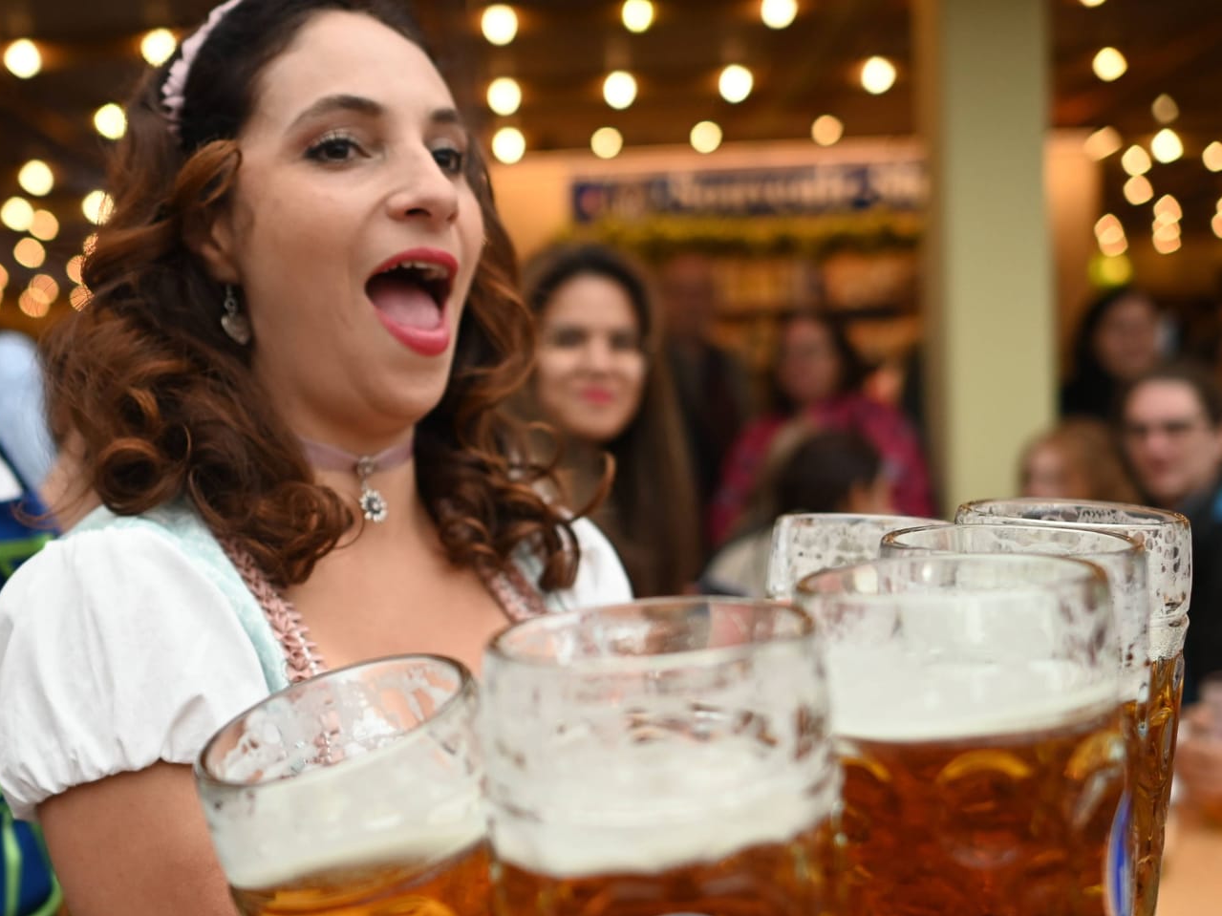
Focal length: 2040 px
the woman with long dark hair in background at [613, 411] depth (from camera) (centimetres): 259.5
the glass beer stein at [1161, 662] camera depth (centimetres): 83.1
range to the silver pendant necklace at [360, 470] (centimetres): 120.5
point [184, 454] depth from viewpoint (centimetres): 112.0
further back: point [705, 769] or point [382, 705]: point [382, 705]
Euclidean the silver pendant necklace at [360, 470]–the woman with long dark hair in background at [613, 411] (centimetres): 141.9
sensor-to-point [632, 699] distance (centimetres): 66.4
